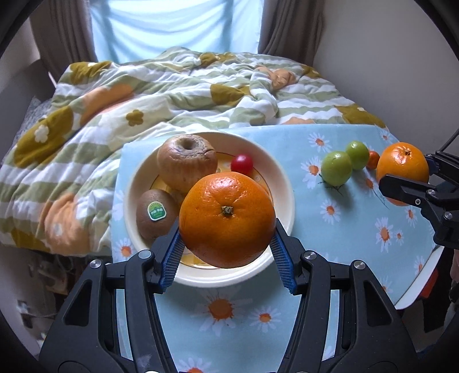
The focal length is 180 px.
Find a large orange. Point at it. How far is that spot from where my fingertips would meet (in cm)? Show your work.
Where the fingertips would meet: at (228, 221), depth ≈ 13.1 cm
Large orange: at (227, 218), depth ≈ 8.3 cm
Forward = object depth - fingertip depth = 8.3 - 13.1 = -4.8 cm
Right of the fingertips ≈ 0.0 cm
Down from the fingertips ≈ -1.4 cm
Straight-line distance = √(forward² + right² + down²) = √((-4.8)² + 0.0² + (-1.4)²) = 5.0 cm
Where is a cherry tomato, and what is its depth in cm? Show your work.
Pixel: (241, 163)
Opposite edges: (232, 160), (253, 167)
Size in the image = √((253 - 232)² + (167 - 160)²) = 22 px
Real size ≈ 2.9 cm
Depth = focal length · real size / size in the image = 180 · 2.9 / 22 = 23.7 cm
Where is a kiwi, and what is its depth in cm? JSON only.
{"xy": [157, 213], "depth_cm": 16.8}
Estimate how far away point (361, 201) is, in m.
0.237
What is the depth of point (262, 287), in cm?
16.9
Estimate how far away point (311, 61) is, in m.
1.110
